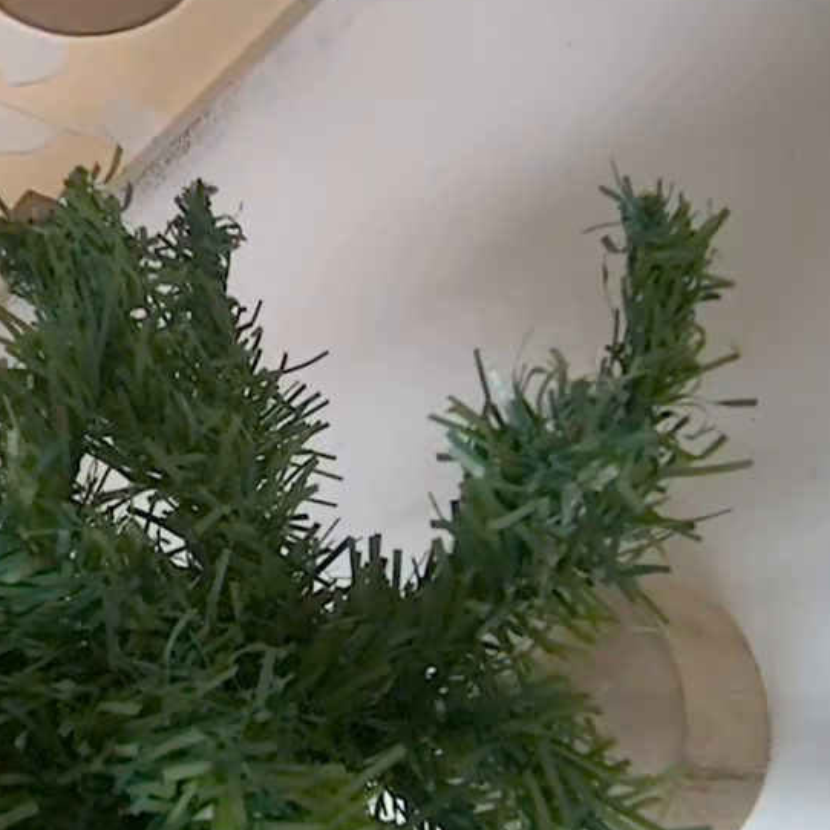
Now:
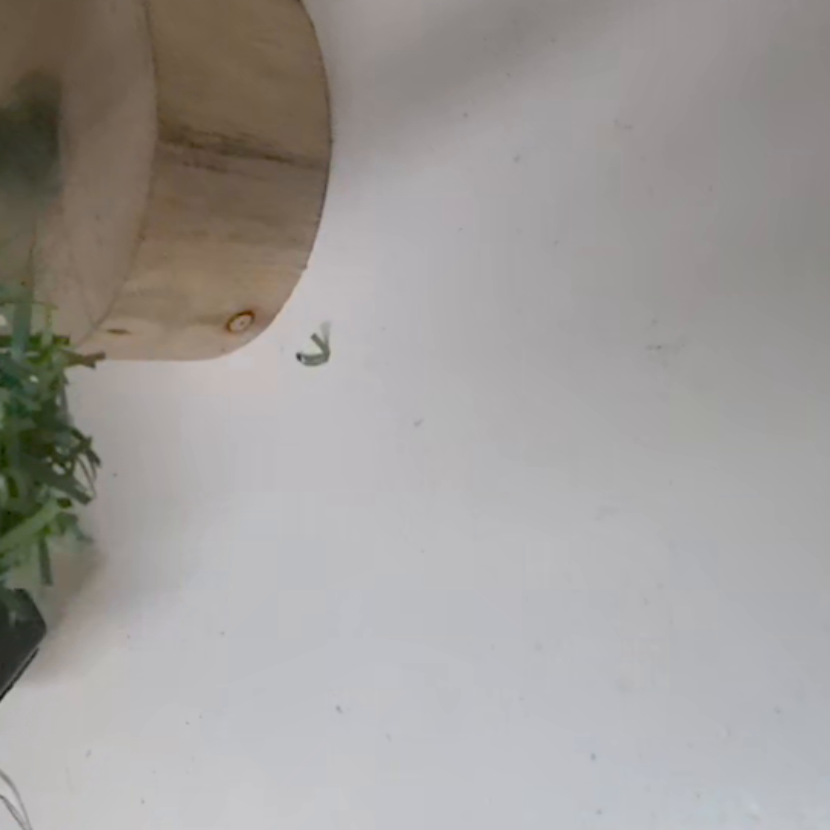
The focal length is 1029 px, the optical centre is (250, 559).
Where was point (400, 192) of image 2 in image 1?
out of view
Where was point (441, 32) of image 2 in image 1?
out of view
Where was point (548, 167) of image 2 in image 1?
out of view
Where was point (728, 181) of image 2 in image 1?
out of view
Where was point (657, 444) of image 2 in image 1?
out of view
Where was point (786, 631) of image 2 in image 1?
out of view
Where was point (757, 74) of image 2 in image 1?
out of view
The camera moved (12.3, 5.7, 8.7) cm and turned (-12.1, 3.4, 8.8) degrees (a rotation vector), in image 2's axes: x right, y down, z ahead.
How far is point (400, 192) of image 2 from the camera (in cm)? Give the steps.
Match in image 1: out of view, so can't triangulate
Estimated depth ≈ 22.4 cm
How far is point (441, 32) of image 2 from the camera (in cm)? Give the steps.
Match in image 1: out of view, so can't triangulate
Estimated depth ≈ 21.2 cm
